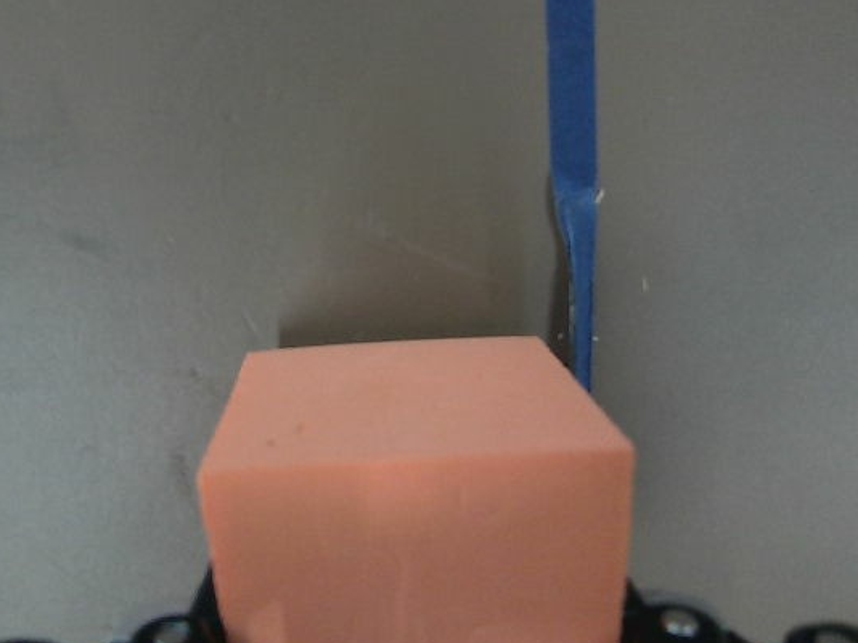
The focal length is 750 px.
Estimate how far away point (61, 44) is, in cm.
16.1
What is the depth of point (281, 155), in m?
0.164
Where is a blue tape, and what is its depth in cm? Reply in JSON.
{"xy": [577, 174], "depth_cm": 16.3}
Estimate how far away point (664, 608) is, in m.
0.112
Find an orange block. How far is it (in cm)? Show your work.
Position in the image: (416, 500)
Endpoints: (201, 501), (630, 501)
Apparent size = 630 - 201 = 429 px
Actual size ~ 6.2 cm
Depth = focal length * actual size / apparent size = 750 * 6.2 / 429 = 10.8 cm
